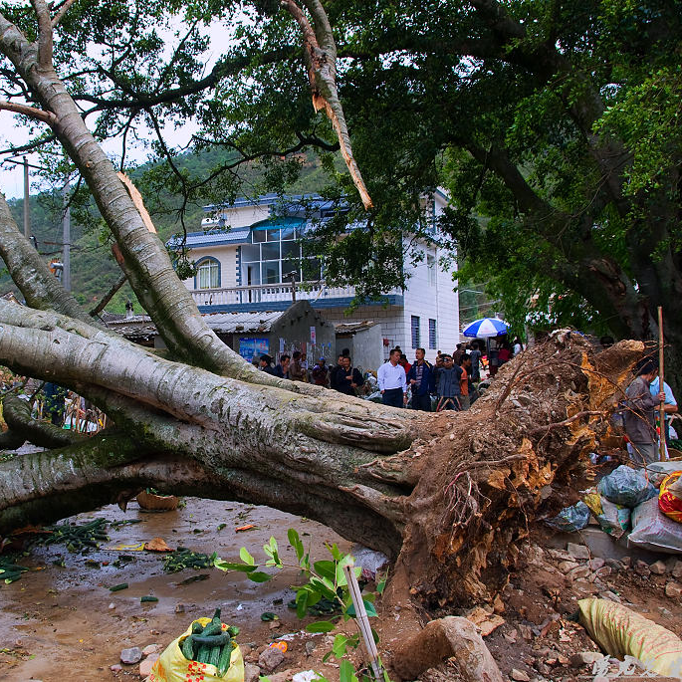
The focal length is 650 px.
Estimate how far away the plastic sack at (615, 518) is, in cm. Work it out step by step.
Edges: (595, 515), (628, 529)
Real size: about 25.0 cm
Size in pixels = sqrt((628 - 595)^2 + (529 - 515)^2) = 36 px
Depth = focal length * real size / size in pixels = 650 * 25.0 / 36 = 451.4 cm
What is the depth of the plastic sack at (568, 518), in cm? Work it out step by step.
Edges: (547, 526), (588, 506)
Real size: about 31.3 cm
Size in pixels = sqrt((588 - 547)^2 + (526 - 506)^2) = 46 px
Depth = focal length * real size / size in pixels = 650 * 31.3 / 46 = 442.3 cm
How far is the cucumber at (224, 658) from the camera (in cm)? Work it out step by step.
Edges: (229, 639), (221, 676)
Real size: about 14.9 cm
Size in pixels = sqrt((229 - 221)^2 + (676 - 639)^2) = 38 px
Depth = focal length * real size / size in pixels = 650 * 14.9 / 38 = 254.9 cm
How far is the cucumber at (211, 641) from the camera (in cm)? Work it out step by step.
Edges: (193, 641), (230, 638)
Real size: about 15.0 cm
Size in pixels = sqrt((230 - 193)^2 + (641 - 638)^2) = 37 px
Depth = focal length * real size / size in pixels = 650 * 15.0 / 37 = 263.5 cm
